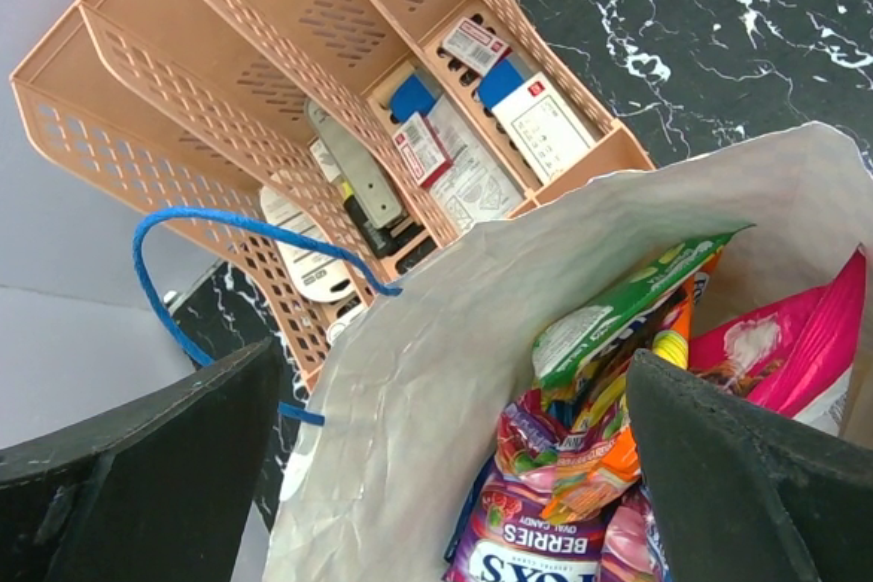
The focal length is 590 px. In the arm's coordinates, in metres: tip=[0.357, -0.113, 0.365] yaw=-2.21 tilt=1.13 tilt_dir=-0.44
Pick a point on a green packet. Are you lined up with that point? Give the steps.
Green packet: at (598, 326)
Going straight down, the gripper lands at: (598, 396)
Gap right in the image ≈ 0.008 m
Gap up in the image ≈ 0.036 m
Image right, in the arm's axes = (cos(yaw), sin(yaw)) = (cos(-2.21), sin(-2.21)) = (-0.597, -0.803)
Image up, in the arm's axes = (-sin(yaw), cos(yaw)) = (0.803, -0.597)
Move = gap right × image right + gap up × image up = 0.008 × (-0.597, -0.803) + 0.036 × (0.803, -0.597) = (0.024, -0.028) m
Goal = tip + move = (0.357, -0.113) + (0.024, -0.028) = (0.381, -0.141) m
Length of the move = √(0.024² + (-0.028)²) = 0.037 m
Lined up (within 0.02 m)? 0.037 ≥ 0.02, so no
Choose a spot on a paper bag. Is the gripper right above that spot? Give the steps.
Paper bag: at (419, 378)
Going straight down, the gripper lands at: (598, 396)
Gap right in the image ≈ -0.087 m
Gap up in the image ≈ 0.008 m
Image right, in the arm's axes = (cos(yaw), sin(yaw)) = (cos(-2.21), sin(-2.21)) = (-0.597, -0.803)
Image up, in the arm's axes = (-sin(yaw), cos(yaw)) = (0.803, -0.597)
Move = gap right × image right + gap up × image up = -0.087 × (-0.597, -0.803) + 0.008 × (0.803, -0.597) = (0.058, 0.065) m
Goal = tip + move = (0.357, -0.113) + (0.058, 0.065) = (0.415, -0.048) m
Length of the move = √(0.058² + 0.065²) = 0.087 m
Lined up (within 0.02 m)? 0.087 ≥ 0.02, so no
